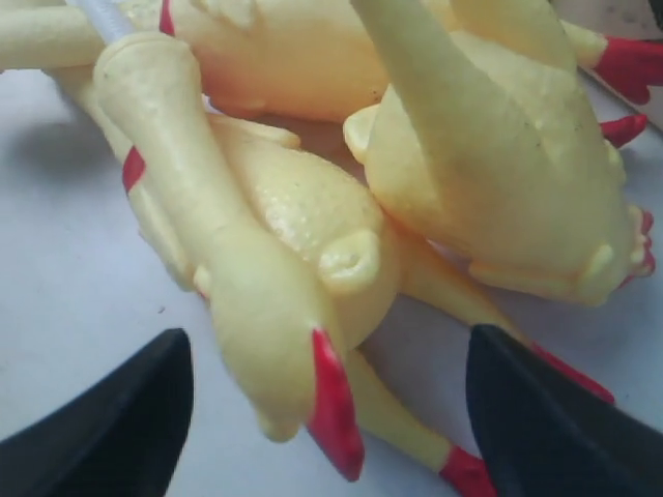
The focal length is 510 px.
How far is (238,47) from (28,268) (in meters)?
0.156

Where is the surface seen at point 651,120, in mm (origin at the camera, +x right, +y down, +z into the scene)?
(161, -54, 258)

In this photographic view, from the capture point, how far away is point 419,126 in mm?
138

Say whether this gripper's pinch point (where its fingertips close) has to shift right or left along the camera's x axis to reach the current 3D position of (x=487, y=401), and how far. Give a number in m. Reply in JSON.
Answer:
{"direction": "right", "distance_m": 0.033}

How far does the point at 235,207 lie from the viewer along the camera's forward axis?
0.162m

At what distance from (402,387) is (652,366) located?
11.1 cm

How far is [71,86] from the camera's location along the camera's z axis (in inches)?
9.69

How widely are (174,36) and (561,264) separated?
176 mm

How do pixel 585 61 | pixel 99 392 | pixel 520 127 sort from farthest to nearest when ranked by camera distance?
pixel 585 61, pixel 520 127, pixel 99 392

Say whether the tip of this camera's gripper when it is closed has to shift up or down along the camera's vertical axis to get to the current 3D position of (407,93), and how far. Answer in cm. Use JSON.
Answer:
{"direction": "up", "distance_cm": 6.6}

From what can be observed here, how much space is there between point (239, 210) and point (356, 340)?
7.2 cm

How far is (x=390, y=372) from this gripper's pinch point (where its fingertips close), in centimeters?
12.2

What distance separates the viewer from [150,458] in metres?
0.095

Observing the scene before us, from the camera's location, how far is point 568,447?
0.244 feet

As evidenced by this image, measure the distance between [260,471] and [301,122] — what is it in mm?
169

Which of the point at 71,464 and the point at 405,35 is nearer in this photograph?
the point at 71,464

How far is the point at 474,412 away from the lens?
0.115 metres

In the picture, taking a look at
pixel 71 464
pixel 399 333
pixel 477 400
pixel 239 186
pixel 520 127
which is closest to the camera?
pixel 71 464

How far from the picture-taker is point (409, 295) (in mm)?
236

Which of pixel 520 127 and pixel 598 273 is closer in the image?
pixel 520 127

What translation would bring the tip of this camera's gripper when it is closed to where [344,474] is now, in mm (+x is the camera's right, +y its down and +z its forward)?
(4, 34, 17)

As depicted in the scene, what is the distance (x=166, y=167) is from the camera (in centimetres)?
17.2

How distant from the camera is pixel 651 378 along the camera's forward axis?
227mm

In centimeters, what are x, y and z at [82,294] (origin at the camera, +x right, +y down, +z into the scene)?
(-12.2, 3.3, 25.4)

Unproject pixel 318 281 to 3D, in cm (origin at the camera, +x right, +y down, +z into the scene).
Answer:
(-0.3, 1.5, 14.6)

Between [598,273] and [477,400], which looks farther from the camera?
[598,273]

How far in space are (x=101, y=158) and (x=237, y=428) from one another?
0.157m
